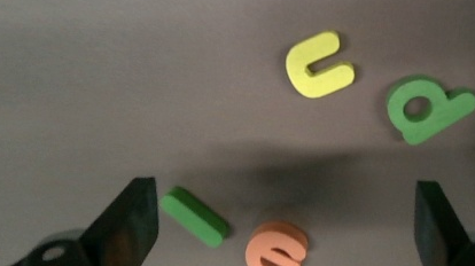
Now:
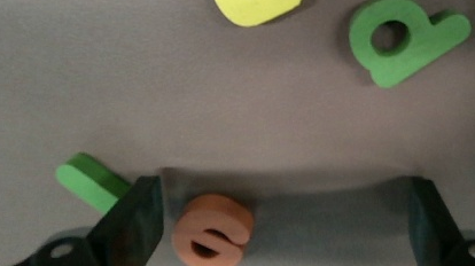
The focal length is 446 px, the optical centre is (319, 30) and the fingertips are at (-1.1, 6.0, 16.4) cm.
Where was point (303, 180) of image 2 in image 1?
[348, 211]
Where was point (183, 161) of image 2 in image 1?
[255, 193]
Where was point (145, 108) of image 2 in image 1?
[229, 153]
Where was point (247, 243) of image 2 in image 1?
[303, 259]
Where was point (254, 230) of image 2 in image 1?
[309, 249]
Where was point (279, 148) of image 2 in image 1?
[330, 186]
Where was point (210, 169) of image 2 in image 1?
[276, 200]
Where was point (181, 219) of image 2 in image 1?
[253, 239]
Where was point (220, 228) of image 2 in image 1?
[283, 247]
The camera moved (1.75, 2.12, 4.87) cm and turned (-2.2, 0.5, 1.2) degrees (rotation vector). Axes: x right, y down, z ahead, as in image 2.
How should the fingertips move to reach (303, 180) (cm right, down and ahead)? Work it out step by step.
In image 1: (348, 211)
Lens distortion: small
With the camera's turn undone = (348, 211) rotated by (2.2, -0.5, -1.2) degrees = (347, 191)
Shift in x = 347 - 303 = 44 px
Pixels from centre = 347 - 319 = 28 px
Depth = (focal length * move right - pixels from centre * move ahead) / shift = (446 * 1.75 - 28 * 4.87) / 44 = (780.5 - 136.36) / 44 = 644.14 / 44 = 14.6 cm
Right of the camera = (x - centre x) * depth / focal length = (303 - 319) * 14.6 / 446 = -0.5 cm
Down from the camera = (y - centre y) * depth / focal length = (180 - 30) * 14.6 / 446 = 4.9 cm
From the fingertips = (right, down, depth) - fingertips = (-0.5, 4.9, 14.6) - (-1.1, 6.0, 16.4) = (0.6, -1.1, -1.8) cm
Between the fingers? maybe
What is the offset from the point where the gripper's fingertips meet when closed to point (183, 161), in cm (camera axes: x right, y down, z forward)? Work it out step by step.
In image 1: (255, 193)
Lens distortion: small
With the camera's turn undone = (255, 193) rotated by (2.2, -0.5, -1.2) degrees = (255, 175)
Shift in x = 255 - 183 = 72 px
Pixels from centre = 255 - 319 = -64 px
Depth = (focal length * move right - pixels from centre * move ahead) / shift = (446 * 1.75 - (-64) * 4.87) / 72 = (780.5 - (-311.68)) / 72 = 1092.18 / 72 = 15.2 cm
Right of the camera = (x - centre x) * depth / focal length = (183 - 319) * 15.2 / 446 = -4.6 cm
Down from the camera = (y - centre y) * depth / focal length = (161 - 30) * 15.2 / 446 = 4.5 cm
From the fingertips = (right, down, depth) - fingertips = (-4.6, 4.5, 15.2) - (-1.1, 6.0, 16.4) = (-3.5, -1.5, -1.2) cm
Between the fingers? maybe
